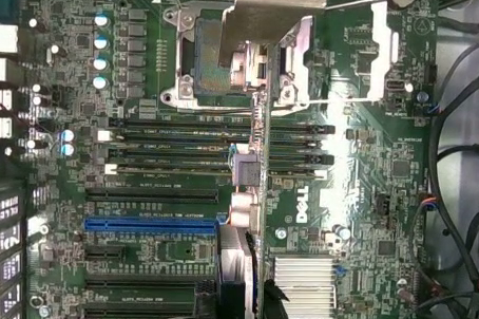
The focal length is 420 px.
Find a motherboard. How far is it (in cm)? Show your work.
Pixel: (142, 158)
Edge pixels: (30, 139), (430, 111)
Apparent span = sqrt((430 - 30)**2 + (139 - 111)**2) = 401 px
Actual span ~ 27.8 cm
Depth = focal length * actual span / apparent span = 420 * 27.8 / 401 = 29.1 cm
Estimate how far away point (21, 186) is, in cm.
28.0
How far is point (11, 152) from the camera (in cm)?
27.7
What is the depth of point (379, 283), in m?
0.30
